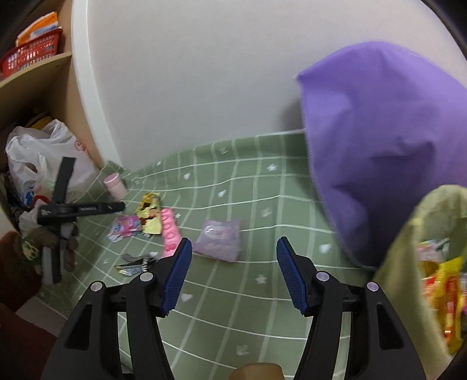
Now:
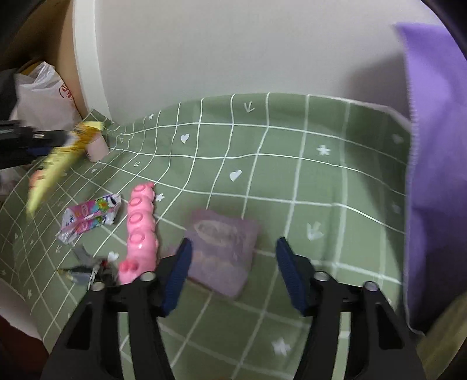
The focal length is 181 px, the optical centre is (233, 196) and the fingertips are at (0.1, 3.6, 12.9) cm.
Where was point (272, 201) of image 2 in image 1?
[243, 203]
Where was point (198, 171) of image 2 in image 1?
[199, 195]
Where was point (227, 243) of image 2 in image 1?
[225, 236]
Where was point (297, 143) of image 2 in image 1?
[255, 167]
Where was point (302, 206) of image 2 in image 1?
[259, 201]
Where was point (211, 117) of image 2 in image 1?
[201, 160]
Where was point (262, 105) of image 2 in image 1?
[230, 148]
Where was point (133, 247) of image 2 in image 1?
[169, 240]
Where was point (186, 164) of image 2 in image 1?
[191, 193]
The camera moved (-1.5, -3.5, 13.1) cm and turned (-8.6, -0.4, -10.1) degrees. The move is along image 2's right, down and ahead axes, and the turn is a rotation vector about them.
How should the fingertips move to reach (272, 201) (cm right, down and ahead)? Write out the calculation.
Match in image 1: (243, 203)
Lens distortion: small
Without the rotation = (243, 203) rotated by (8.6, 0.4, 10.1) degrees = (245, 178)
Parallax in x = 245 − 272 = -27 px
Pixels from centre = 245 − 233 = 12 px
Depth = (focal length × move right − pixels from centre × move ahead) ÷ parallax = (181 × (-1.5) − 12 × 13.1) ÷ (-27) = (-271.5 − 157.2) ÷ (-27) = -428.7 ÷ (-27) = 15.9 cm
Right of the camera = (x − centre x) × depth ÷ focal length = (272 − 233) × 15.9 ÷ 181 = 3.4 cm
Down from the camera = (y − centre y) × depth ÷ focal length = (201 − 196) × 15.9 ÷ 181 = 0.4 cm
From the fingertips = (right, down, depth) − fingertips = (3.4, 0.4, 15.9) − (0.1, 3.6, 12.9) = (3.3, -3.2, 3.0) cm
Would the fingertips close on that exact spot? no
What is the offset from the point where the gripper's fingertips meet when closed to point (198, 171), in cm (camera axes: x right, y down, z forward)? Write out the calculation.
Match in image 1: (199, 195)
Lens distortion: small
Without the rotation = (199, 195) rotated by (8.6, 0.4, 10.1) degrees = (203, 162)
Parallax in y = 162 − 171 = -9 px, too small to triangulate
Estimated depth ≈ 22.9 cm
Right of the camera = (x − centre x) × depth ÷ focal length = (198 − 233) × 22.9 ÷ 181 = -4.4 cm
Down from the camera = (y − centre y) × depth ÷ focal length = (171 − 196) × 22.9 ÷ 181 = -3.2 cm
From the fingertips = (right, down, depth) − fingertips = (-4.4, -3.2, 22.9) − (0.1, 3.6, 12.9) = (-4.5, -6.8, 10.0) cm
Would the fingertips close on that exact spot? no
